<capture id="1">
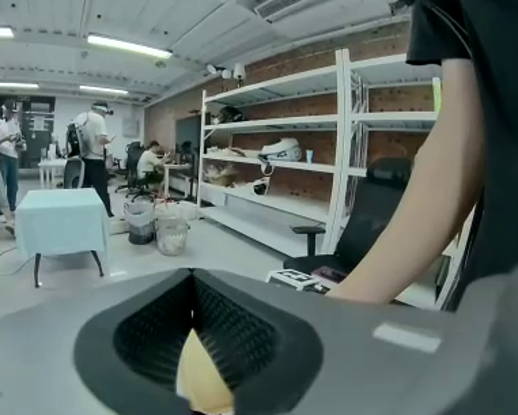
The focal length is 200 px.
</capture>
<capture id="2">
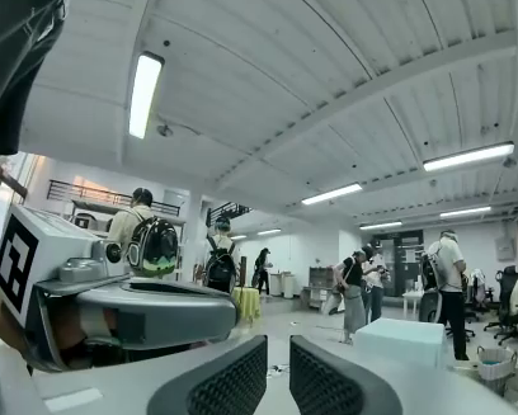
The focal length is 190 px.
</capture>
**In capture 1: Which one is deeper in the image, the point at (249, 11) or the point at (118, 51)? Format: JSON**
{"result": "point at (118, 51)"}

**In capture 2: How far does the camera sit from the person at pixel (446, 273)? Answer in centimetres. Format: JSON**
{"result_cm": 140}

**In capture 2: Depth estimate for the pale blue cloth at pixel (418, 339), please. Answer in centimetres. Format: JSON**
{"result_cm": 84}

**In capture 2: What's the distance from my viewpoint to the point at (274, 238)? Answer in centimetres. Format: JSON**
{"result_cm": 568}

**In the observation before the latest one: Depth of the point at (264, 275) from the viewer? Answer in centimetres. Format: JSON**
{"result_cm": 200}

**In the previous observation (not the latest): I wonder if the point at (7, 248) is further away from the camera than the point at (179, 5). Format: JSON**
{"result": false}

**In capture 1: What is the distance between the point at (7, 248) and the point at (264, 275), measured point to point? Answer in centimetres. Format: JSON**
{"result_cm": 270}

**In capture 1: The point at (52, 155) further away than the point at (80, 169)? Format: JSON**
{"result": true}

